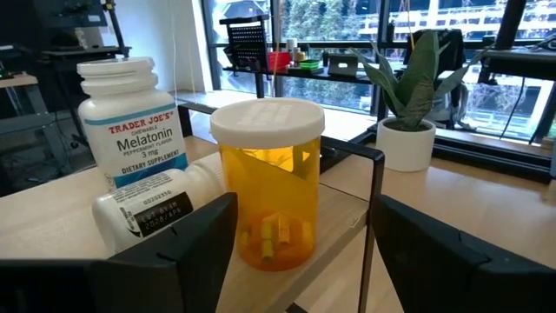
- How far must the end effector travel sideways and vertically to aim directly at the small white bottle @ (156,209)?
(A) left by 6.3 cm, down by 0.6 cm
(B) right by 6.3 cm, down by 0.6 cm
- A
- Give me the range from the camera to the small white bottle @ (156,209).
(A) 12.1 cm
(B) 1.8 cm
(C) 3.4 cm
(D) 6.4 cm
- A
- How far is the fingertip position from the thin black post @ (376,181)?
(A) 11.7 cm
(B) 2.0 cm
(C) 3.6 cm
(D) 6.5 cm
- D
